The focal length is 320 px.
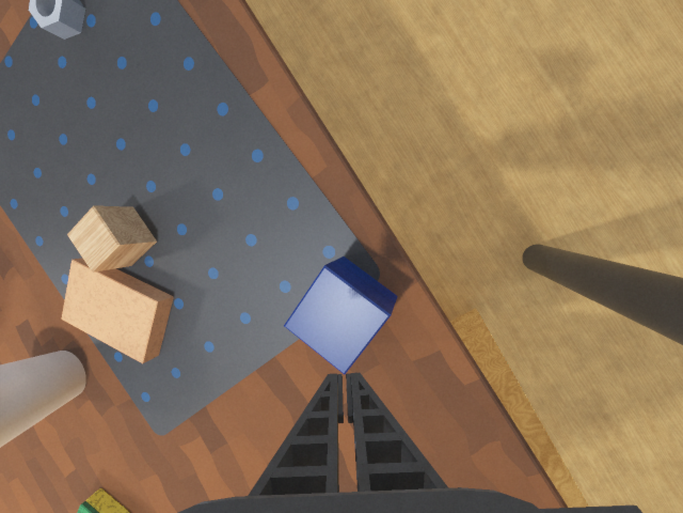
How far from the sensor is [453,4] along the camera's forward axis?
3.426 feet

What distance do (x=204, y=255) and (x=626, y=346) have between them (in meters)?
1.31

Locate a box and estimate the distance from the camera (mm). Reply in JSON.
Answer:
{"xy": [117, 310], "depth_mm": 315}

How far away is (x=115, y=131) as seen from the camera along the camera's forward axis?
0.32 meters

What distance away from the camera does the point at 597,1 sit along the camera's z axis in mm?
950

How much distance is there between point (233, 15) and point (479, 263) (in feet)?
3.43

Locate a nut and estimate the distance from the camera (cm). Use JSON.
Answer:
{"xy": [61, 18], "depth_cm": 29.4}

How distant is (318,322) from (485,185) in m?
1.03

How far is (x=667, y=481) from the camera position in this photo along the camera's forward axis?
1051mm

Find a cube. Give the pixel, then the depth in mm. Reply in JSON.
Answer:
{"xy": [342, 312], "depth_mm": 220}

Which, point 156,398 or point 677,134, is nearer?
point 156,398

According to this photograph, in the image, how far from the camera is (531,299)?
108.9 centimetres

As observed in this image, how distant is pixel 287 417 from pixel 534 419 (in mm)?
432

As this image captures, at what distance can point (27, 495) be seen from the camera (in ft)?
1.38

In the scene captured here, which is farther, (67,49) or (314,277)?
(67,49)

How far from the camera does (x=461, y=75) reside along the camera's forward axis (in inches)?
41.82

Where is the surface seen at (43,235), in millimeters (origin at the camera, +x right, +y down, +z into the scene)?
(-333, -23, 357)

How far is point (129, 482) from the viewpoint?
37.0 centimetres

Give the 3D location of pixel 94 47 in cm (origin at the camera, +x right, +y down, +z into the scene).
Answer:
(-24.0, -20.3, 31.1)

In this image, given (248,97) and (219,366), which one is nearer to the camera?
(248,97)

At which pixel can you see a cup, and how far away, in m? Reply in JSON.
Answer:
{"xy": [36, 390], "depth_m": 0.316}
